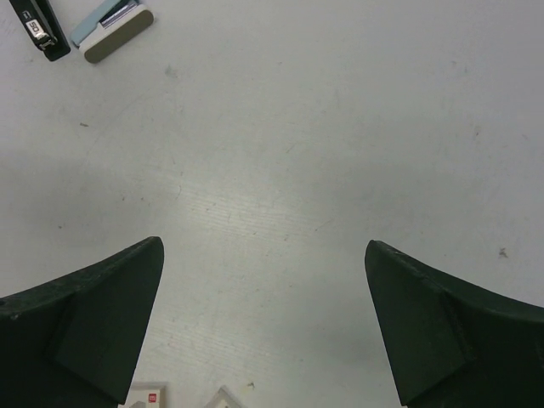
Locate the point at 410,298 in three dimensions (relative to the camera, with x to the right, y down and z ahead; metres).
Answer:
(0.043, 0.029, 0.102)

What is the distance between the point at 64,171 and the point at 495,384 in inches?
18.44

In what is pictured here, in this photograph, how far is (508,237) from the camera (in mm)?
368

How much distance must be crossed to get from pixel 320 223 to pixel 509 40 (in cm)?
32.2

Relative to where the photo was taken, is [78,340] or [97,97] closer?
[78,340]

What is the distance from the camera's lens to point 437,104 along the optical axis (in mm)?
397

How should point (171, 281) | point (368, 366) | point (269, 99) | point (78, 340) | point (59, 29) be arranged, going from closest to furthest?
point (78, 340) → point (368, 366) → point (171, 281) → point (269, 99) → point (59, 29)

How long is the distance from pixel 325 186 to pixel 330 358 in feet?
0.62

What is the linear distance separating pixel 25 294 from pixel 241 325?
1.025 ft

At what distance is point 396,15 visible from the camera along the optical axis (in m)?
0.42

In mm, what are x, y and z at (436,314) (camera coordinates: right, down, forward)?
(44, 29, 87)

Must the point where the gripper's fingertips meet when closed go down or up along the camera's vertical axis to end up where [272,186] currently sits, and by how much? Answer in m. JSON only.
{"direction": "up", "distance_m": 0.038}

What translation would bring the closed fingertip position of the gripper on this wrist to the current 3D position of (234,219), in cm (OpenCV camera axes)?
(-3.9, 0.1, 24.2)

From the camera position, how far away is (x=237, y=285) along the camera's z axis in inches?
14.95

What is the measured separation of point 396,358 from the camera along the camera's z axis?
0.376 feet

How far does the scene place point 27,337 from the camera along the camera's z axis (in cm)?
6.5

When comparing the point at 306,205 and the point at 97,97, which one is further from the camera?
the point at 97,97

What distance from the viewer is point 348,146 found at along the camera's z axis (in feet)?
1.30

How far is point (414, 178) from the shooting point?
1.264 feet

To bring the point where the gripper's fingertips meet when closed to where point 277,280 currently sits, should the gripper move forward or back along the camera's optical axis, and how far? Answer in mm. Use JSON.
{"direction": "forward", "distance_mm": 228}

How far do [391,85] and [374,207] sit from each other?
152mm

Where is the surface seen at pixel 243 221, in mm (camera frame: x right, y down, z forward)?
(-31, 22, 391)

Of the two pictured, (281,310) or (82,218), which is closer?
(281,310)

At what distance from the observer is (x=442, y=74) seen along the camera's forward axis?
402 millimetres

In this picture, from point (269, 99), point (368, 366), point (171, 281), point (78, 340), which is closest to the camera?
point (78, 340)

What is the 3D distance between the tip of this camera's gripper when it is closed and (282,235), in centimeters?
23.7

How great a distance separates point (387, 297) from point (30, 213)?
0.45 metres
